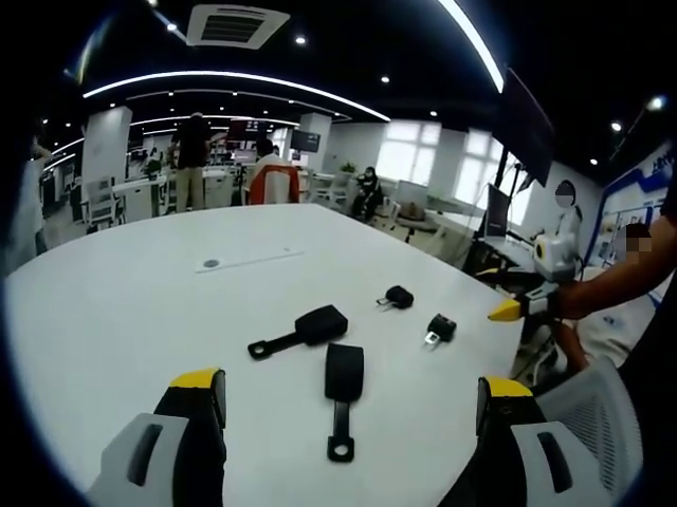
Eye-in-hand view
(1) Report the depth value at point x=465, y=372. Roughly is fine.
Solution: Point x=465, y=372 sits about 0.31 metres away.
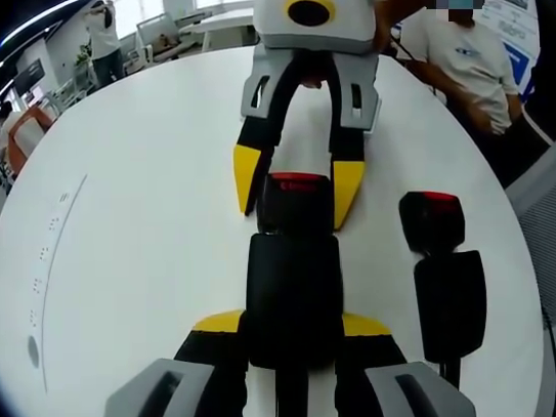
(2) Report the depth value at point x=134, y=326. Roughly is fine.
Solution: Point x=134, y=326 sits about 0.11 metres away.
